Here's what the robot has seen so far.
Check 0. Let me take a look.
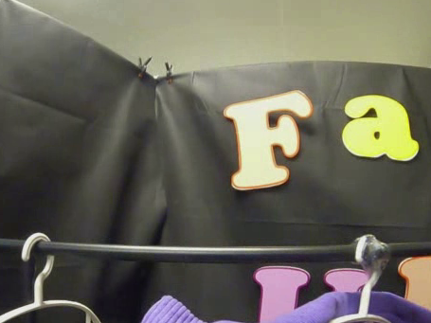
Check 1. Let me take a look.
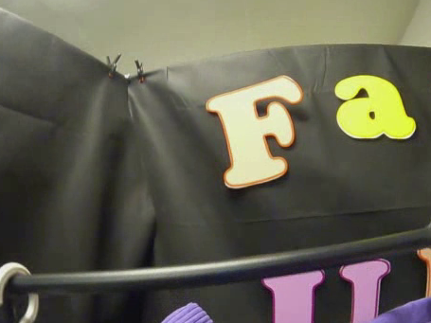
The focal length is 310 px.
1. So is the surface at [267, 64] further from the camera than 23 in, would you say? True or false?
true
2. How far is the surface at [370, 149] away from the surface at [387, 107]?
6.4 in
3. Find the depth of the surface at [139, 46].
43.3 in
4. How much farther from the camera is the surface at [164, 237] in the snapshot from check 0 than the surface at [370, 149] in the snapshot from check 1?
4.5 in
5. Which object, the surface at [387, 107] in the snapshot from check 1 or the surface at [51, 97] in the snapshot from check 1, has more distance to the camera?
the surface at [387, 107] in the snapshot from check 1
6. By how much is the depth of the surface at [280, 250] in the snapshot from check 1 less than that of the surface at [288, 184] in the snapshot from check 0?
5.5 in
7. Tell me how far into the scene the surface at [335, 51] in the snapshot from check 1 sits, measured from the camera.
34.3 in
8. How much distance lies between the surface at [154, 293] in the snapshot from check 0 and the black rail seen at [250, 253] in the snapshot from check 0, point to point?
24.2 in
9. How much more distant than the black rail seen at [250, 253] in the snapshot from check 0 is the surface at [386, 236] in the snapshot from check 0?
15.7 in
